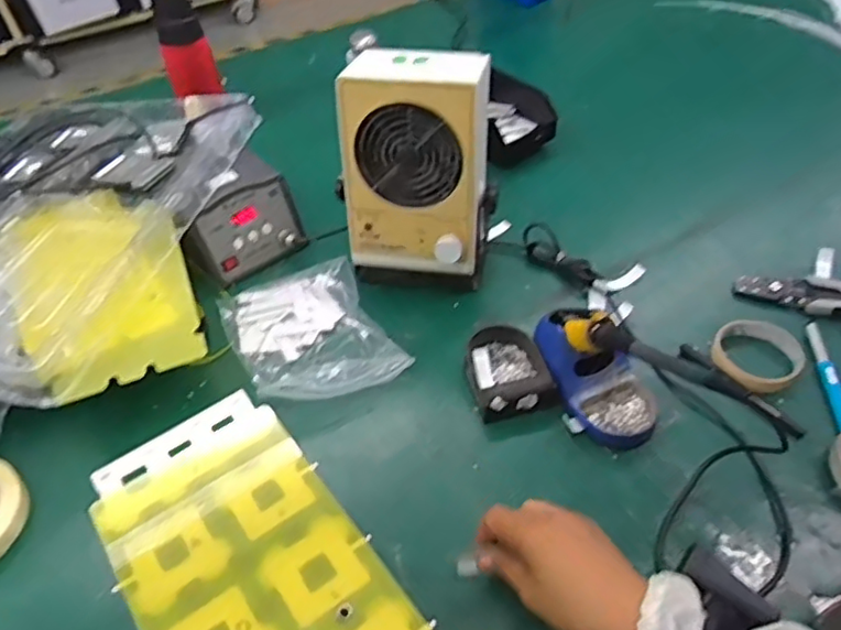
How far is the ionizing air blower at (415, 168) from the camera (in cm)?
72.8
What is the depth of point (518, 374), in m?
0.664
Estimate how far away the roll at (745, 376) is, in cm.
68.2
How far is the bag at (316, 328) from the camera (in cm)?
73.3
